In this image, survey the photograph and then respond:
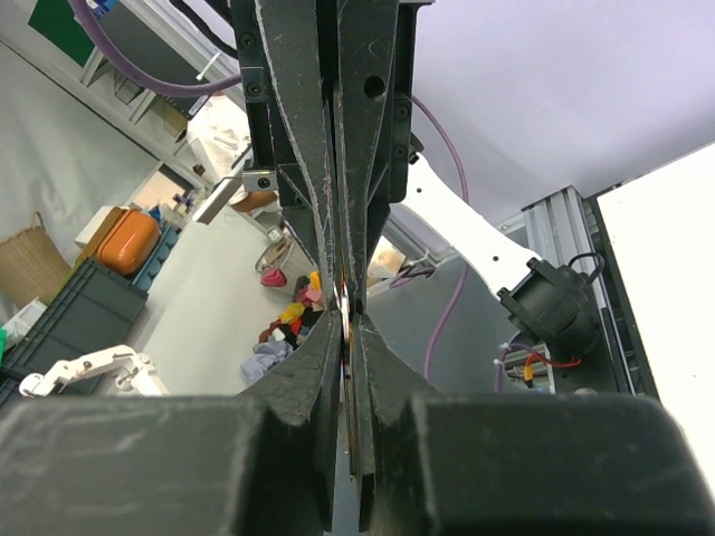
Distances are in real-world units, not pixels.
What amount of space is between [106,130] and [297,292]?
5.237 feet

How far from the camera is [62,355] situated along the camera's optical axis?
181.3cm

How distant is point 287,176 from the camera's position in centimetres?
19.0

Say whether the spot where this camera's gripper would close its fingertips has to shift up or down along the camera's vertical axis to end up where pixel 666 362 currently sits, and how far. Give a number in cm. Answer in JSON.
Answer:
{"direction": "down", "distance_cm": 8.6}

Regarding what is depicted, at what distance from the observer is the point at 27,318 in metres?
1.827

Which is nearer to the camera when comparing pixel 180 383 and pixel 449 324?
pixel 449 324

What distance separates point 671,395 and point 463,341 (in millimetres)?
300

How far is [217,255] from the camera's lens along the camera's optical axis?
8.927ft

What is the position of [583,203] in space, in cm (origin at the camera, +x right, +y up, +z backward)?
(37.1, 10.2, -70.8)

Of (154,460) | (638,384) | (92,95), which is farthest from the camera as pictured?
(92,95)

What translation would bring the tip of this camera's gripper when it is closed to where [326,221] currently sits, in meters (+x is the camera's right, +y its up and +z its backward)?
(-0.007, 0.034, -0.002)

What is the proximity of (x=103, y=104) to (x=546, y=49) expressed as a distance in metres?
2.828

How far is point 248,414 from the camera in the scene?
35 mm

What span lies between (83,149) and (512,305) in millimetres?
2910

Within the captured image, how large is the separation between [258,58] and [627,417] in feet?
0.574

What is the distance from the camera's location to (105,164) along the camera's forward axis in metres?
2.703

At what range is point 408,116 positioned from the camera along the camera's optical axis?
193 millimetres

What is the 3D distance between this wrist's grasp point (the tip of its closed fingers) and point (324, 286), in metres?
0.014

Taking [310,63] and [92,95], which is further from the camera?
[92,95]

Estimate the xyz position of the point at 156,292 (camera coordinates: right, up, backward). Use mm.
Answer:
(-1062, -136, -2348)

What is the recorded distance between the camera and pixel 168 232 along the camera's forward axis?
2.600 m

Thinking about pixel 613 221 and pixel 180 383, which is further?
pixel 180 383

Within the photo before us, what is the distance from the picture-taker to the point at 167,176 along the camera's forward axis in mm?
2995

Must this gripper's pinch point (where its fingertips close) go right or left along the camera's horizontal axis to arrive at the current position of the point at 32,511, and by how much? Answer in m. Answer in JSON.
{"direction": "left", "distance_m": 0.018}

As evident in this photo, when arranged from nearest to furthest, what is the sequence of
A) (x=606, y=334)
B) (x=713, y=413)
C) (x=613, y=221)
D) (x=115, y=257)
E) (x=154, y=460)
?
1. (x=154, y=460)
2. (x=713, y=413)
3. (x=606, y=334)
4. (x=613, y=221)
5. (x=115, y=257)

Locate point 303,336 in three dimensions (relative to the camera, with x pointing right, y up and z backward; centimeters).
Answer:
(-28.8, -38.9, -244.7)

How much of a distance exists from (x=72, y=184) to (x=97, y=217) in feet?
0.937
